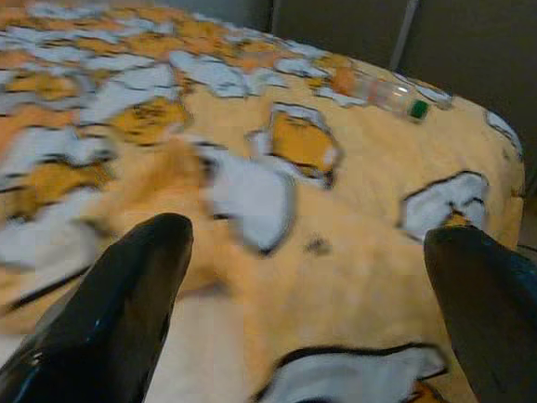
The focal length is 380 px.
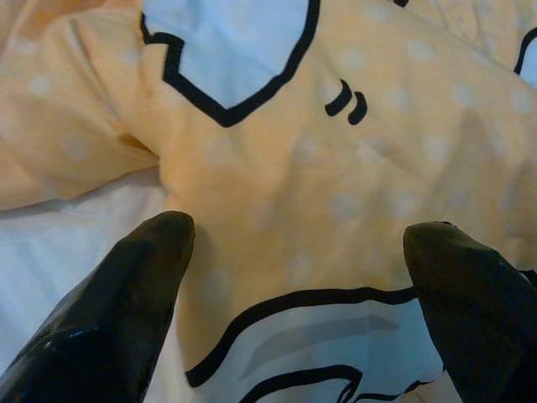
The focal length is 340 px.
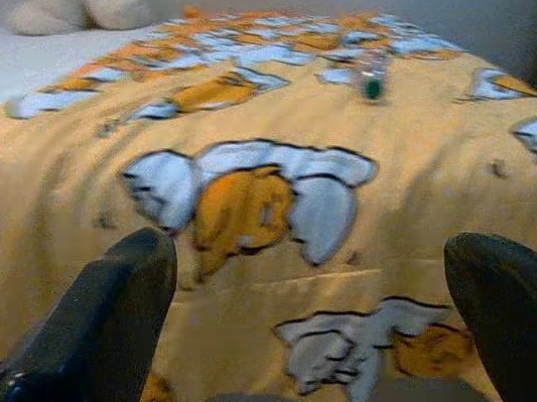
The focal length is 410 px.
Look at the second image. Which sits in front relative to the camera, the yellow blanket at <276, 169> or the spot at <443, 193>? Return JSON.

{"answer": "yellow blanket at <276, 169>"}

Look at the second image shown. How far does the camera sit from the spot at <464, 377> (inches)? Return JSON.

{"answer_in": 2.8}

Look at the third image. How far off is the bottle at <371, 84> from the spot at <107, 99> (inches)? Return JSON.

{"answer_in": 16.5}

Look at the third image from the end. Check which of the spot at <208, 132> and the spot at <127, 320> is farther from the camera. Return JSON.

{"answer": "spot at <208, 132>"}

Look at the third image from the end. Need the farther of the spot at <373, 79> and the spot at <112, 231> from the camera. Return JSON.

{"answer": "spot at <373, 79>"}

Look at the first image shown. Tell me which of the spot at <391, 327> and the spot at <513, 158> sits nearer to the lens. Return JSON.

{"answer": "spot at <391, 327>"}

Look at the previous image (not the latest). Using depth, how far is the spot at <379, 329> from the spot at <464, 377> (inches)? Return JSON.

{"answer_in": 3.1}

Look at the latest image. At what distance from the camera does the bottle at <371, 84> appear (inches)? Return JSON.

{"answer_in": 23.1}

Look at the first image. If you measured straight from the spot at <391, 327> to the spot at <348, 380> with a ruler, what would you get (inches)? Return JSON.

{"answer_in": 2.4}

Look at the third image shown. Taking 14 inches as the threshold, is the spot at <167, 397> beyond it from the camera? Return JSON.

{"answer": true}

